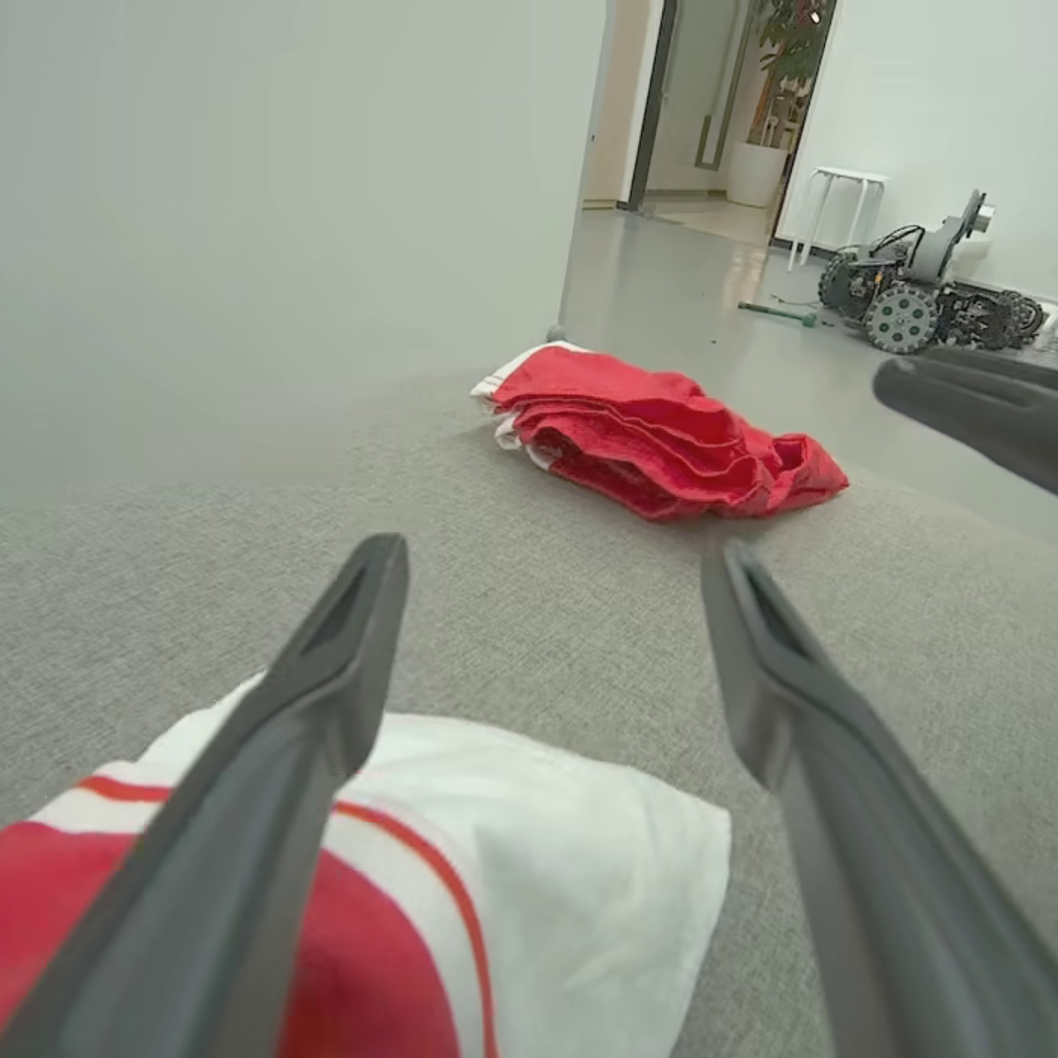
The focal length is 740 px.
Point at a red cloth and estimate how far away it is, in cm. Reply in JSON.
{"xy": [641, 436], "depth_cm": 33.9}
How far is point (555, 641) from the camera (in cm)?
26.9
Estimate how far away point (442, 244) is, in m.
0.856
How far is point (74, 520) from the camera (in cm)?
29.7
